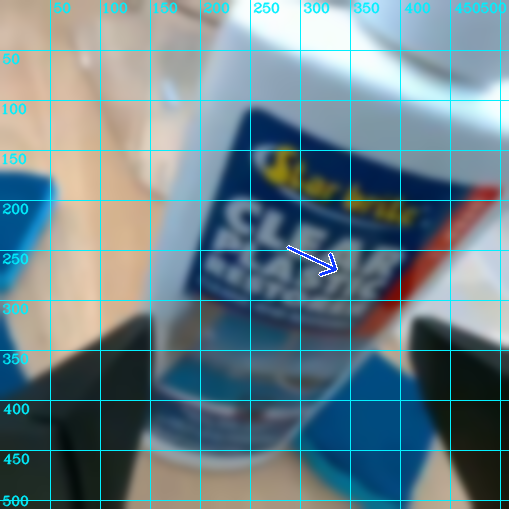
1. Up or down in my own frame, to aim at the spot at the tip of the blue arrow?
up
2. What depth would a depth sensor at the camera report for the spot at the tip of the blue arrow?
0.097 metres
